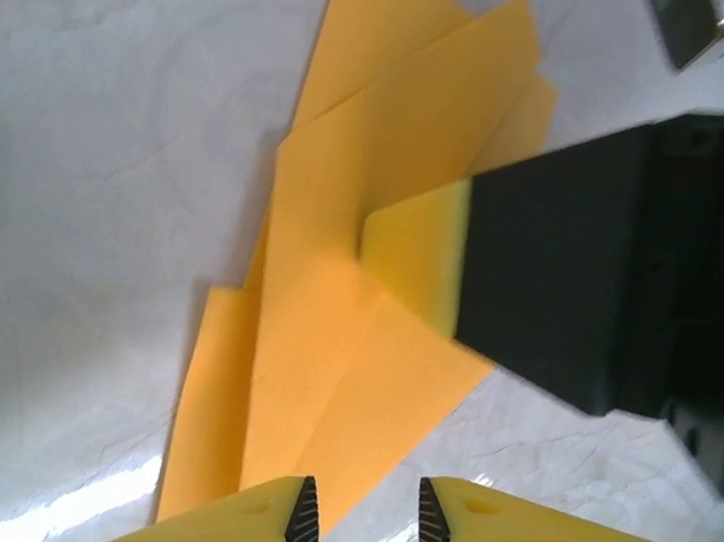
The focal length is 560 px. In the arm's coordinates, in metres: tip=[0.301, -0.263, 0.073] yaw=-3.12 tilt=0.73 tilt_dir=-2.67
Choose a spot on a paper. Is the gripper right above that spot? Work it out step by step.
Paper: pixel (343, 334)
Spot straight below the gripper: (223, 411)
Error right in the image ≈ 0.035 m
Error up in the image ≈ 0.014 m
Image right, in the arm's axes = (cos(yaw), sin(yaw)) = (cos(-3.12), sin(-3.12)) = (-1.000, -0.022)
Image up, in the arm's axes = (-sin(yaw), cos(yaw)) = (0.022, -1.000)
Move = error right * image right + error up * image up = 0.035 * (-1.000, -0.022) + 0.014 * (0.022, -1.000) = (-0.035, -0.015) m
Target = tip + move = (0.301, -0.263) + (-0.035, -0.015) = (0.266, -0.278) m
Distance to move = sqrt((-0.035)^2 + (-0.015)^2) = 0.038 m
Lined up (within 0.02 m)? 0.038 >= 0.02, so no
